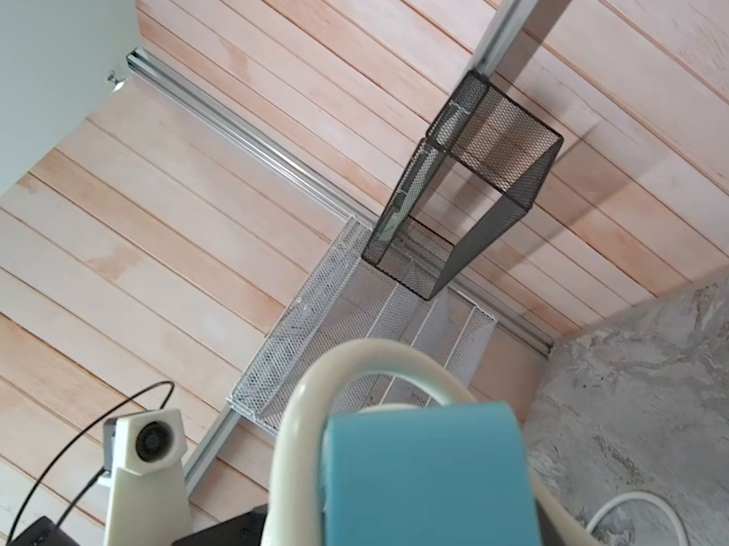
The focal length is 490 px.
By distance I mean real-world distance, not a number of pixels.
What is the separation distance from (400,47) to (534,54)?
0.609 feet

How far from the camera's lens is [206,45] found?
88.8 centimetres

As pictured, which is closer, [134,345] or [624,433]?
[624,433]

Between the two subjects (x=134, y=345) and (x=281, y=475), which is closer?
(x=281, y=475)

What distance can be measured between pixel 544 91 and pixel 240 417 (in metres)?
0.637

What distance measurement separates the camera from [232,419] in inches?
31.74

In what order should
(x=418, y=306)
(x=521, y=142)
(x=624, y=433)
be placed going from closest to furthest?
1. (x=624, y=433)
2. (x=521, y=142)
3. (x=418, y=306)

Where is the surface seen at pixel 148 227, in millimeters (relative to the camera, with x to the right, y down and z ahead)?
(-370, -77, 913)

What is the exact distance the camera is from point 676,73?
17.98 inches

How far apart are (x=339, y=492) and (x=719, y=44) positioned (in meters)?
0.529

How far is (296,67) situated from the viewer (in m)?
0.793

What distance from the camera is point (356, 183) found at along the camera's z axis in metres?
0.933

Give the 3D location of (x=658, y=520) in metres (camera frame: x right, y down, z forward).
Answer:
(0.289, 0.226, 0.463)

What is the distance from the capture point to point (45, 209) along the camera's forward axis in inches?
34.95

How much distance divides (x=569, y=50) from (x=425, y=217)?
41.7 centimetres

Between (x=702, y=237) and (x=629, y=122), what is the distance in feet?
0.589

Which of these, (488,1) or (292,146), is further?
(292,146)

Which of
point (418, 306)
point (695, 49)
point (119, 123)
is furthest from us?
point (119, 123)

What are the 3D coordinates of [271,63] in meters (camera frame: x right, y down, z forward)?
(-0.148, -0.323, 0.819)

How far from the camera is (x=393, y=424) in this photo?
8.3 cm

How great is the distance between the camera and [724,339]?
496 millimetres

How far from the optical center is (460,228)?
0.851m

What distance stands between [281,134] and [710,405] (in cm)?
79.8
